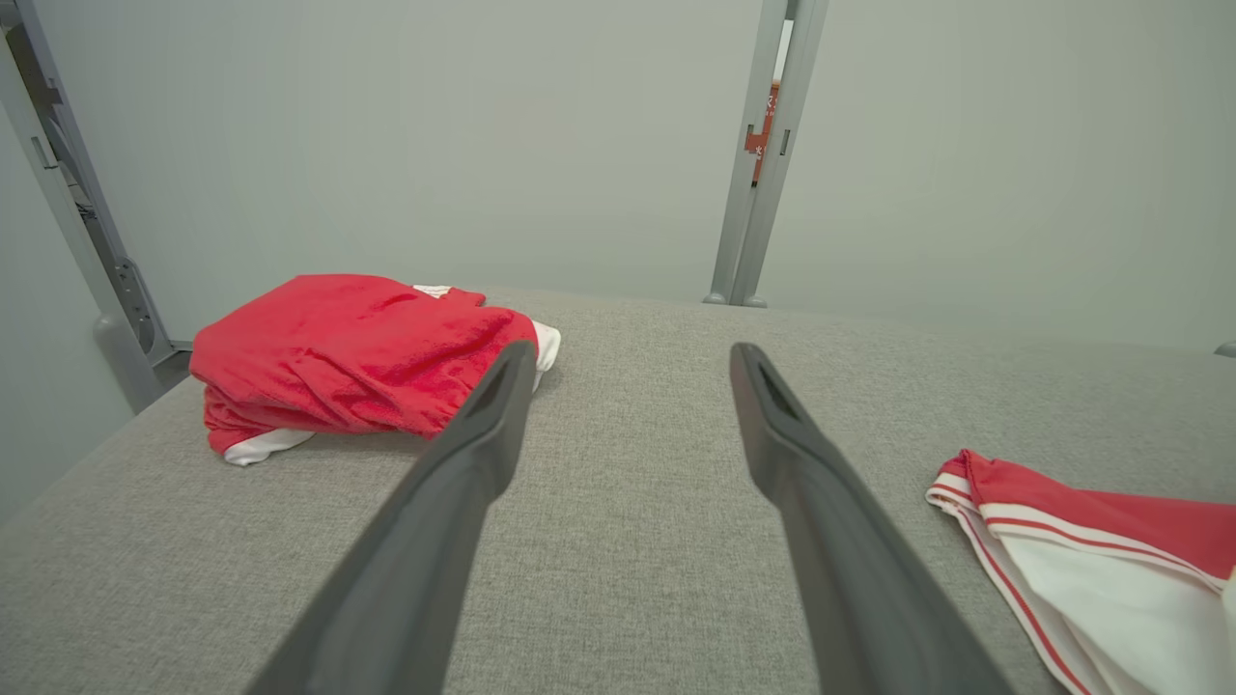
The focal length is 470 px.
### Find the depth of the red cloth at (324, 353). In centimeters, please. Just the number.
25.5

